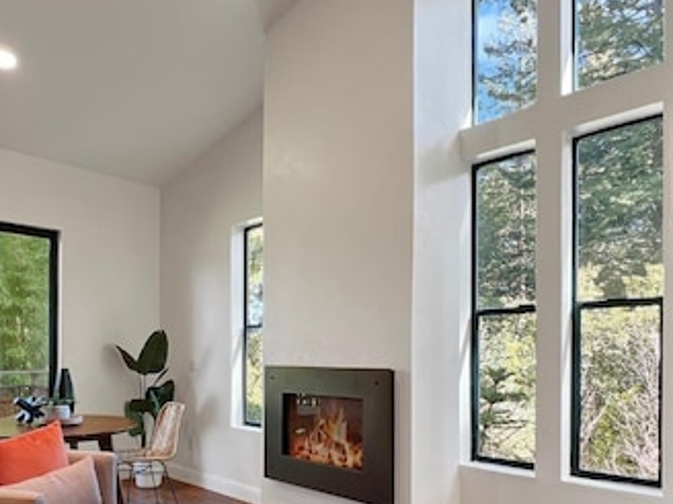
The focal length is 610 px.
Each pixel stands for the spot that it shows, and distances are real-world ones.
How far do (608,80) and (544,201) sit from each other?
65 centimetres

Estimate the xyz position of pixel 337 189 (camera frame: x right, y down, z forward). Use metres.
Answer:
(-0.01, -0.37, 3.81)

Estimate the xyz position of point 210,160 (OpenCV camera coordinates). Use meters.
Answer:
(-1.20, -0.84, 5.68)

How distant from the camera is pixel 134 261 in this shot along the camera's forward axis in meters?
5.92

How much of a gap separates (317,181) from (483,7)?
1481 millimetres

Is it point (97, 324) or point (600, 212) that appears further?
point (97, 324)

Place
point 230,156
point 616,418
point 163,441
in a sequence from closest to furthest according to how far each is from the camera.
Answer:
1. point 616,418
2. point 163,441
3. point 230,156

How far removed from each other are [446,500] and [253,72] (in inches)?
133

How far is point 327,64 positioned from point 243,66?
104 centimetres

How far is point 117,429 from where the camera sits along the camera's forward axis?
3.85 meters

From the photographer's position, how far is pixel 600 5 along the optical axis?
3574 mm

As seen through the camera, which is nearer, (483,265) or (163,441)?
(483,265)

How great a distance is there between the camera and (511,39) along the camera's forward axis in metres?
3.90

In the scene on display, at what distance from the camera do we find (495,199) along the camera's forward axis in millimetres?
3824

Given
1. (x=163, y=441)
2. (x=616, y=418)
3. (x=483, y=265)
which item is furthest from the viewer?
(x=163, y=441)

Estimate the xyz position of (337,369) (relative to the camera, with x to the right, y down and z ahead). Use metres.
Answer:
(-0.01, 0.72, 3.66)

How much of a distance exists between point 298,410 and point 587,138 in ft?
7.60

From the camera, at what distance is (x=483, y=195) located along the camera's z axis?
3.88 m

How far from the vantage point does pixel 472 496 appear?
3.54m

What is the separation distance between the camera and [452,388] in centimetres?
362

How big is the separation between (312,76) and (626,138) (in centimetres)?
186

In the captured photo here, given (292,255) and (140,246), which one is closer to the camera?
(292,255)

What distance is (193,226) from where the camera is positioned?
578cm
